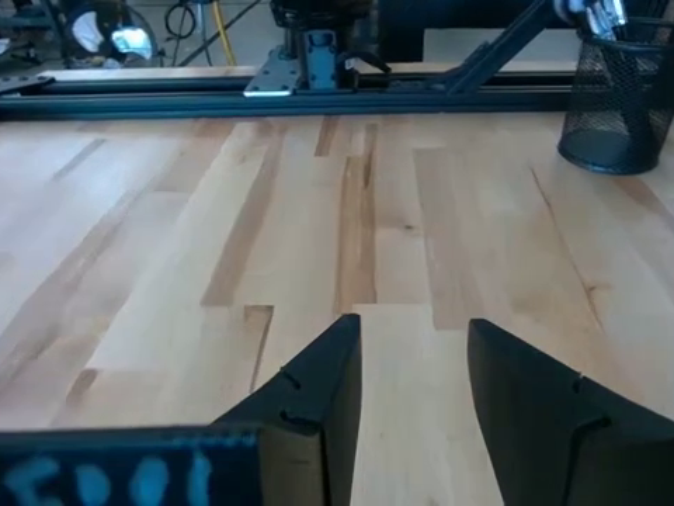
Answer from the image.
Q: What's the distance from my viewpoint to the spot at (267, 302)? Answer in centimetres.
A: approx. 26.2 centimetres
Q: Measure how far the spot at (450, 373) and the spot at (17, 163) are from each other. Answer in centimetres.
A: approx. 42.3 centimetres
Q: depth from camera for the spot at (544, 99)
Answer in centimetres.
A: approx. 44.7 centimetres
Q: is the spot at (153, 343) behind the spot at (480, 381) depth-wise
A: yes
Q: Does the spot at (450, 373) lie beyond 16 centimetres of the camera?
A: yes
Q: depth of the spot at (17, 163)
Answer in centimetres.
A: approx. 42.9 centimetres
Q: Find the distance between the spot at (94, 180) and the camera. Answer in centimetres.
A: approx. 39.6 centimetres
